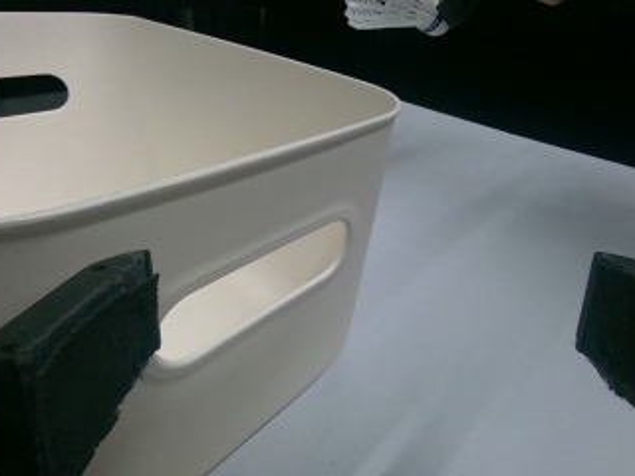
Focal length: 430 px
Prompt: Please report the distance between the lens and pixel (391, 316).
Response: 28.5 centimeters

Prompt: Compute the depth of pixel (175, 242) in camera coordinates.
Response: 11.4 centimeters

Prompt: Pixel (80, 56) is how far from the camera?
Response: 30.3 centimeters

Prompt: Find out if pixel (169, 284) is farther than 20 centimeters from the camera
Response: no

